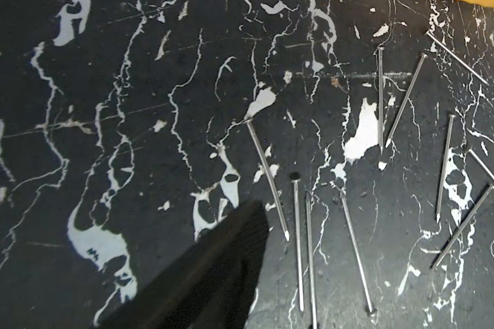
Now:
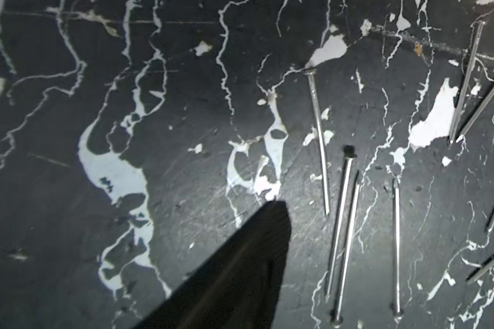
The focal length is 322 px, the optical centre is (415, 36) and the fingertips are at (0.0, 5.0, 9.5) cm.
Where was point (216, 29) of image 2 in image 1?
[168, 108]
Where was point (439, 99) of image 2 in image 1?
[362, 116]
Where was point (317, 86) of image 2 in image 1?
[256, 130]
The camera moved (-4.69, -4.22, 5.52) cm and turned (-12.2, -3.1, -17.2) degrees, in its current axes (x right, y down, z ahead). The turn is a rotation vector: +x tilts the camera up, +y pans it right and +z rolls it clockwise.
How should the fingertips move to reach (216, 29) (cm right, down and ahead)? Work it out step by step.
Match in image 1: (168, 108)
Lens distortion: small, but non-square pixels can throw off triangulation
Depth ≈ 14.5 cm
Right of the camera = (x − centre x) × depth / focal length = (216 − 415) × 14.5 / 322 = -9.0 cm
Down from the camera = (y − centre y) × depth / focal length = (29 − 36) × 14.5 / 322 = -0.3 cm
Offset = (right, down, depth) − fingertips = (-9.0, -0.3, 14.5) − (0.0, 5.0, 9.5) = (-9.0, -5.3, 5.0) cm
Between the fingers? no
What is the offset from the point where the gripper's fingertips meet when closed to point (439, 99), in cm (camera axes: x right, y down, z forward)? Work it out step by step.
Match in image 1: (362, 116)
Lens distortion: small
With the camera's turn undone = (362, 116) rotated by (12.2, 3.1, 17.2) degrees = (370, 31)
Disparity in x = 370 − 439 = -69 px
Pixels from centre = 370 − 415 = -45 px
Depth = (focal length × move right − pixels from centre × move ahead) / disparity = (322 × (-4.69) − (-45) × 5.52) / (-69) = (-1510.18 − (-248.4)) / (-69) = -1261.78 / (-69) = 18.3 cm
Right of the camera ≈ 1.4 cm
Down from the camera ≈ 3.4 cm
Offset = (right, down, depth) − fingertips = (1.4, 3.4, 18.3) − (0.0, 5.0, 9.5) = (1.4, -1.6, 8.8) cm
Between the fingers? no
